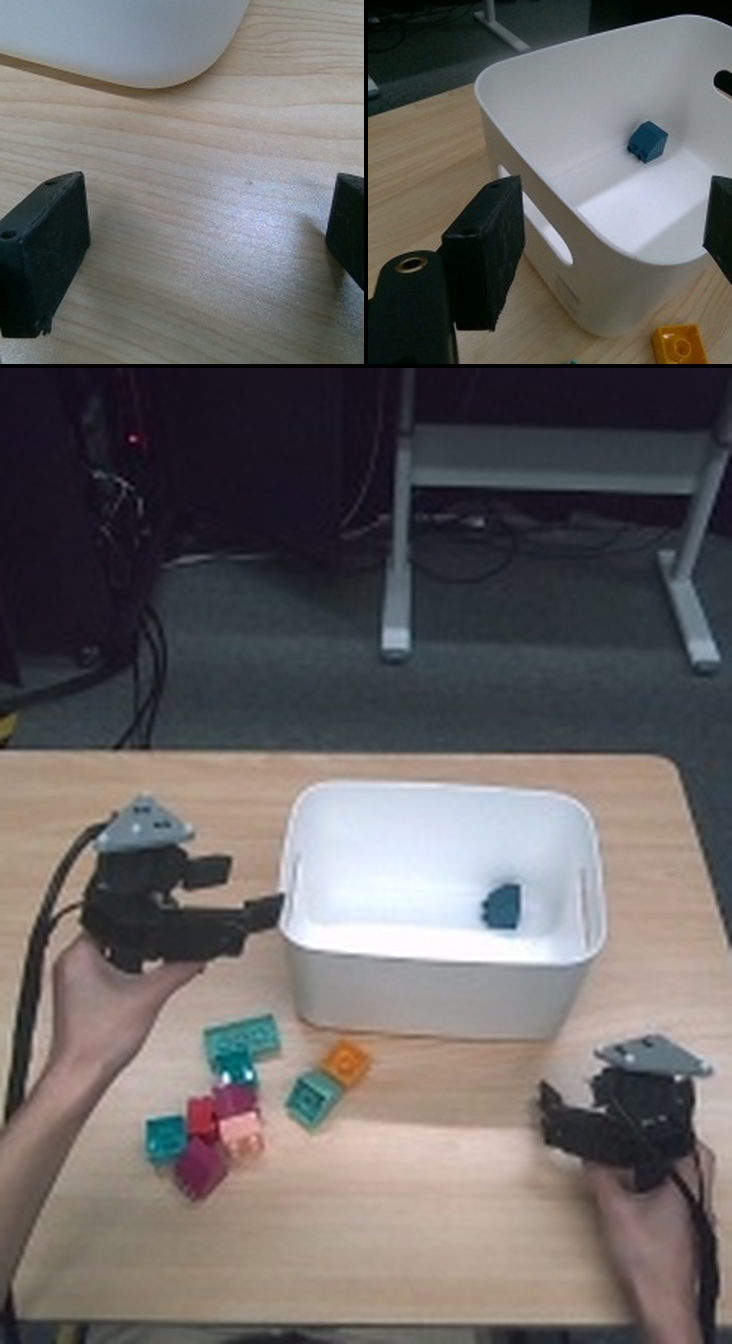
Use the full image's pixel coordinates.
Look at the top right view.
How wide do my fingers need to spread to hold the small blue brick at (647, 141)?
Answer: Approximately 39mm.
